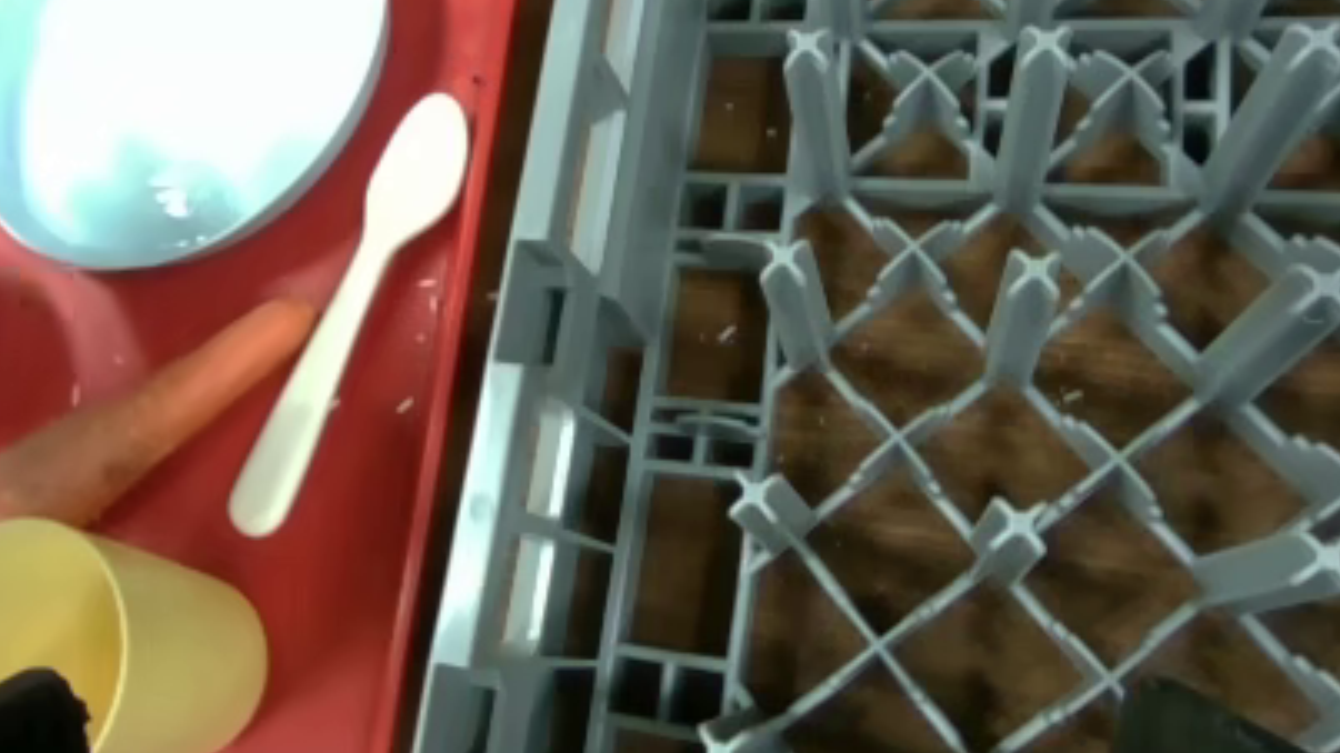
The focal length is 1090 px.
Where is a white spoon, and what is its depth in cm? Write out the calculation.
Position in the image: (418, 178)
Endpoints: (242, 531), (455, 105)
Span in pixels = sqrt((455 - 242)**2 + (531 - 105)**2) = 476 px
Real span ~ 15.7 cm
Distance = focal length * real span / span in pixels = 1090 * 15.7 / 476 = 36.0 cm
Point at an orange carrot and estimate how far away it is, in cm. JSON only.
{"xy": [78, 464], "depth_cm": 34.7}
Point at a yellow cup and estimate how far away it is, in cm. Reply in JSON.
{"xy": [41, 598], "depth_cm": 30.4}
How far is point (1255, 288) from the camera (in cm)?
29.1
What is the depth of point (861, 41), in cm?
32.8
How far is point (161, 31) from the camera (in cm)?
42.7
